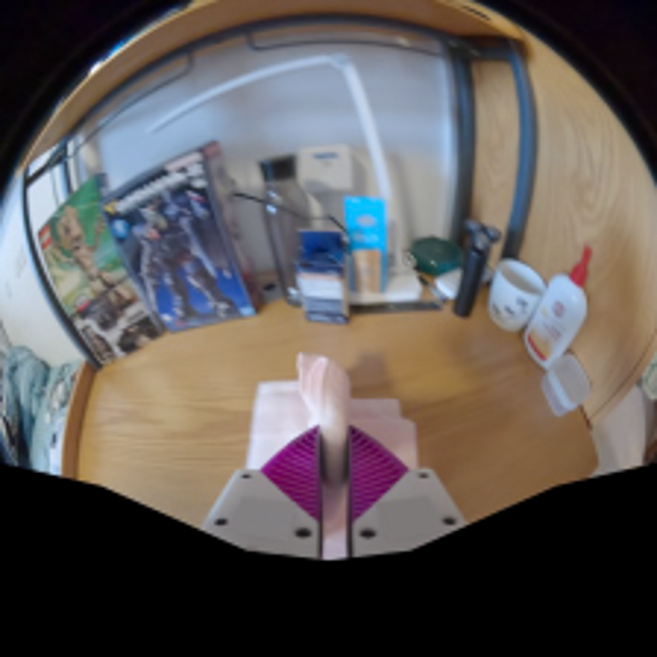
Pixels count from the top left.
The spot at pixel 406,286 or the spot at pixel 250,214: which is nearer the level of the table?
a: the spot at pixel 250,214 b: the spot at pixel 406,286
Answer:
b
